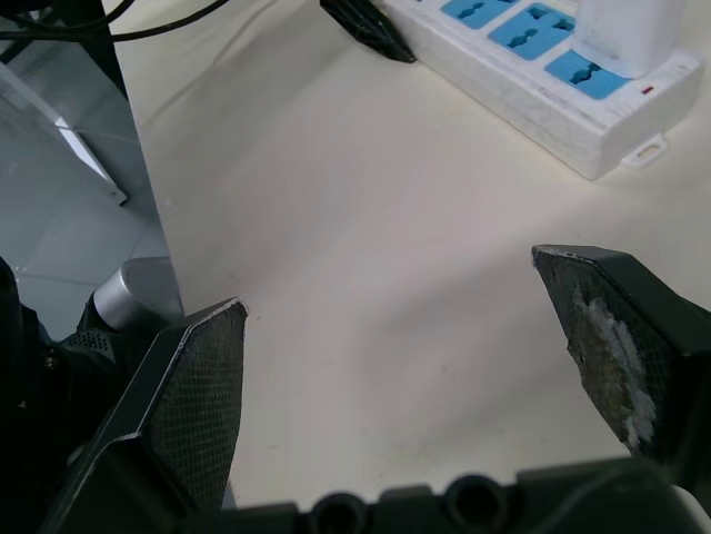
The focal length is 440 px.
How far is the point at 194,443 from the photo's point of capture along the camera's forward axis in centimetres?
7.0

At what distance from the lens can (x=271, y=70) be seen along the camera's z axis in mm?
319

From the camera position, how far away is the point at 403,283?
0.667 feet

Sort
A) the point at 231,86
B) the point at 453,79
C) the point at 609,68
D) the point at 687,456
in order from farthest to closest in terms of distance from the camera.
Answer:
the point at 231,86 > the point at 453,79 > the point at 609,68 > the point at 687,456

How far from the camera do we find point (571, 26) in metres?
0.196

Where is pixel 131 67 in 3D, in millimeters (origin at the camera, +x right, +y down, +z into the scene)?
(-184, -168, 366)

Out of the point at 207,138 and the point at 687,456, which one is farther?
the point at 207,138

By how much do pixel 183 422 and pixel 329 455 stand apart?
0.117m

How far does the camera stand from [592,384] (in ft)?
0.267

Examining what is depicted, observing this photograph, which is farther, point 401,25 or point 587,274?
point 401,25

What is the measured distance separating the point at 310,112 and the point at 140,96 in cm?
15.8

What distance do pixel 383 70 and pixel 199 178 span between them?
0.444 ft

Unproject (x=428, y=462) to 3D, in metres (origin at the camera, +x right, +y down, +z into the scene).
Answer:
(0.029, 0.073, 0.163)

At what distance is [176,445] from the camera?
6.5 centimetres

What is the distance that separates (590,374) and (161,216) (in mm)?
265

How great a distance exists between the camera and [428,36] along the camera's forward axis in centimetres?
23.4

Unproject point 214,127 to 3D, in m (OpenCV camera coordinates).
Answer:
(-0.094, -0.097, 0.304)

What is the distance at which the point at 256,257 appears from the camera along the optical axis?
0.780 feet

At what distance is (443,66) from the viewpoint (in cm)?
23.9

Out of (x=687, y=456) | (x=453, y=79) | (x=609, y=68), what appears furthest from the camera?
(x=453, y=79)

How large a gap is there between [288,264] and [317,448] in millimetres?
94

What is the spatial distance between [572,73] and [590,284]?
0.145 m
